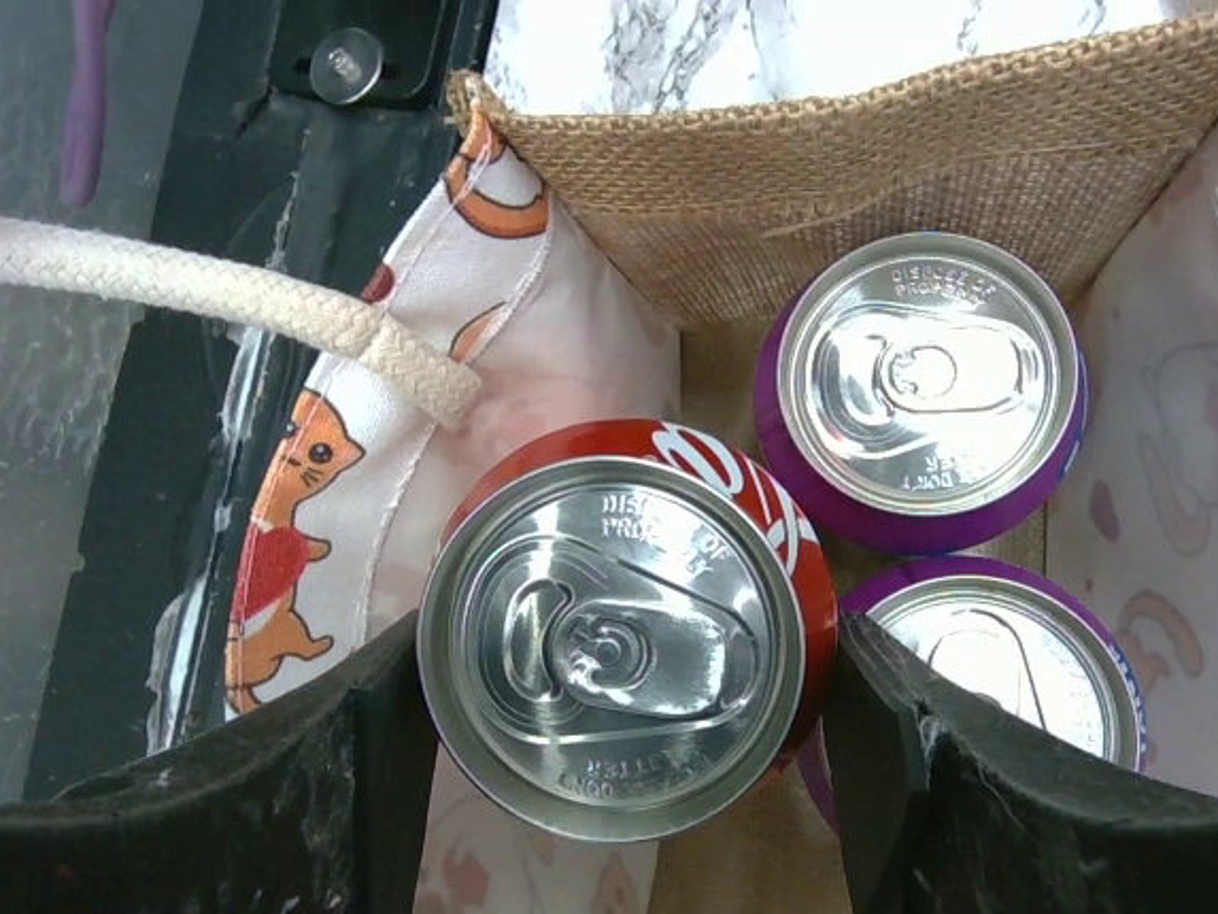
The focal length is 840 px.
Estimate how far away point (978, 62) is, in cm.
11.9
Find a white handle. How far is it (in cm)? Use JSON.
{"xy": [43, 256], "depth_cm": 10.6}
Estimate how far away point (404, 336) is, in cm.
12.8
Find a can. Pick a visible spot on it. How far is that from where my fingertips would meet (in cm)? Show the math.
Where the fingertips would meet: pixel (635, 617), depth ~ 14.9 cm
Can: pixel (630, 606), depth ~ 11.5 cm
Ahead = object depth - fingertip depth = 11.5 - 14.9 = -3.4 cm
Right of the fingertips ~ 0.1 cm
Down from the fingertips ~ -0.6 cm
Distance = sqrt(ahead**2 + right**2 + down**2) = sqrt((-3.4)**2 + 0.1**2 + (-0.6)**2) = 3.5 cm
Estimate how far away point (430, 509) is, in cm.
14.4
